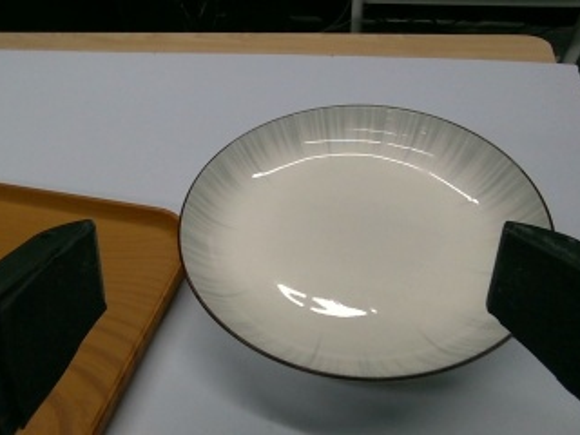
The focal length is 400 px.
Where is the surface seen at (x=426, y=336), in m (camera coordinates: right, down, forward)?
(0.059, 0.052, 0.177)

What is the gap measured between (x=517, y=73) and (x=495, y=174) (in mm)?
170

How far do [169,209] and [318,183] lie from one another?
10.0 cm

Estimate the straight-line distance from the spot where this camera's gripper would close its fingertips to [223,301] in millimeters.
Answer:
86

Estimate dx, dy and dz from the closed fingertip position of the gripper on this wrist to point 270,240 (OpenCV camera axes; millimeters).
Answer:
(-11, 7, 114)

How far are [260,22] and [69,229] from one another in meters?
1.710

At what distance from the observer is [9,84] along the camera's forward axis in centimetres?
41.3

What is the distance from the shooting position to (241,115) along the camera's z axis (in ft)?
1.077

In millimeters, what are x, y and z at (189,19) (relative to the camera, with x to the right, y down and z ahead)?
(-400, -787, 1526)

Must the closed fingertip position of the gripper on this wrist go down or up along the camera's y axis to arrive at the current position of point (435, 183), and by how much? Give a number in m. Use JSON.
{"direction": "up", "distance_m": 0.026}

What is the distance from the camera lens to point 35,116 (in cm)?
36.0

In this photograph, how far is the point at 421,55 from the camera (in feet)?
1.347

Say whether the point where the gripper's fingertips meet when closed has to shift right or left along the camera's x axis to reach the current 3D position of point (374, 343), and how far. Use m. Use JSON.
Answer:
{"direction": "right", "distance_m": 0.037}

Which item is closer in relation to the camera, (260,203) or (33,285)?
(33,285)

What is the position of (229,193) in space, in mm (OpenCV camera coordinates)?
(-37, -15, 239)

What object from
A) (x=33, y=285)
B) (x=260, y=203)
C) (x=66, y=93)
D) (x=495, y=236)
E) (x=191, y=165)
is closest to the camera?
(x=33, y=285)

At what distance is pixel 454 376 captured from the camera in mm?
176

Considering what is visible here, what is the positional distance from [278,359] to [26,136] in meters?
0.325

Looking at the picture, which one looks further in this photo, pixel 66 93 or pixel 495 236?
pixel 66 93

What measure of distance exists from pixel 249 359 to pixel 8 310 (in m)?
0.142

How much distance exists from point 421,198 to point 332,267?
2.72 inches

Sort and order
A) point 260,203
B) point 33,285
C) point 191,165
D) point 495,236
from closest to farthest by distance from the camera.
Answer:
point 33,285 < point 495,236 < point 260,203 < point 191,165

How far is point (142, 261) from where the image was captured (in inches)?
8.94

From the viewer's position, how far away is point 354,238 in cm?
22.6

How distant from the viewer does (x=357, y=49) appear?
425 millimetres

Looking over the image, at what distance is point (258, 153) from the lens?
10.03 inches
